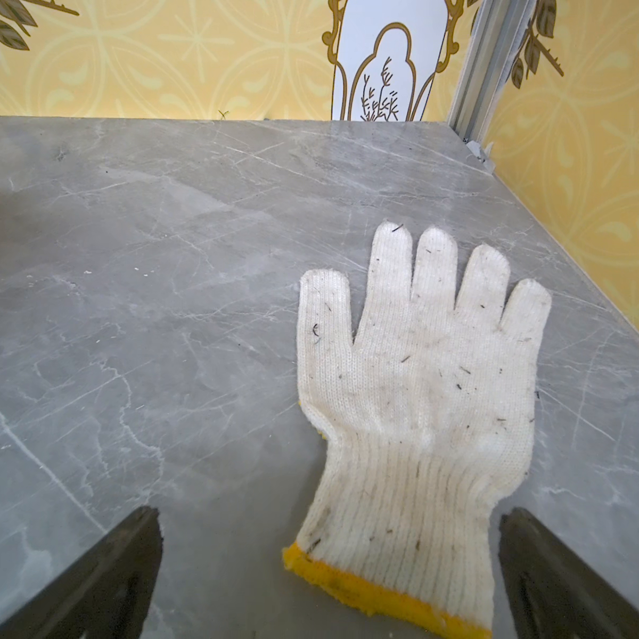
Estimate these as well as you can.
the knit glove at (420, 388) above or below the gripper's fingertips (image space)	above
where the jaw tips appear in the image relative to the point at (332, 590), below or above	above
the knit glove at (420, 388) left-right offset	5 centimetres right
